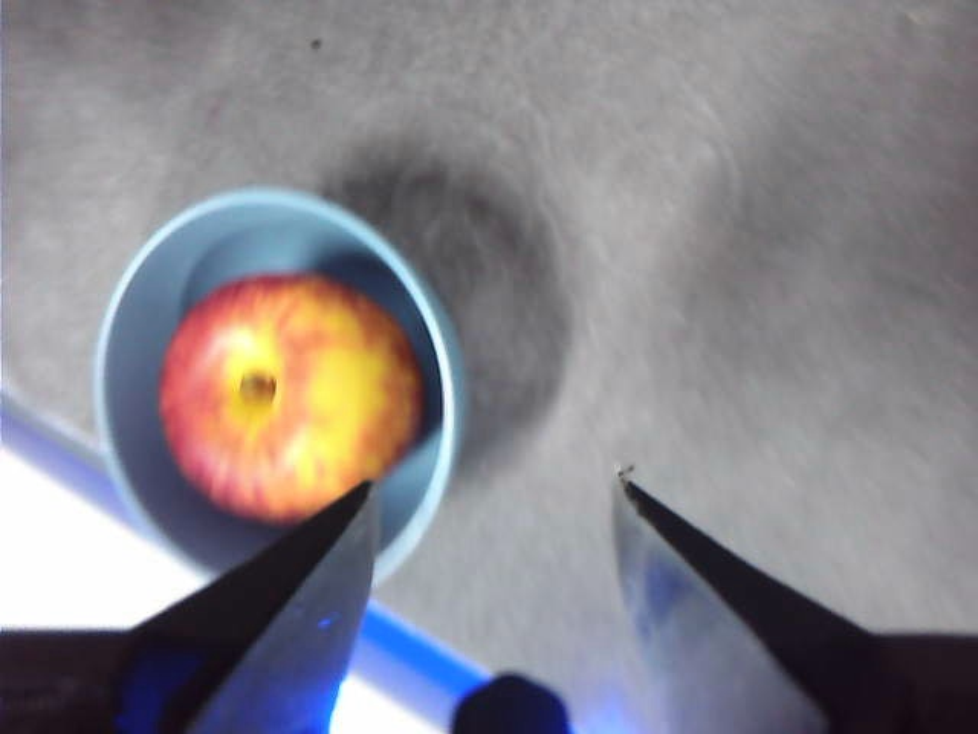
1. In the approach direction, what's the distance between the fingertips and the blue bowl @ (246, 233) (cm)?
10.6 cm
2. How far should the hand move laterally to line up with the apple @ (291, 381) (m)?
Left 0.058 m
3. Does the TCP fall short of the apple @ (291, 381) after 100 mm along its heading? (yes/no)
No
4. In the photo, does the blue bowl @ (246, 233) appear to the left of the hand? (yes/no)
Yes
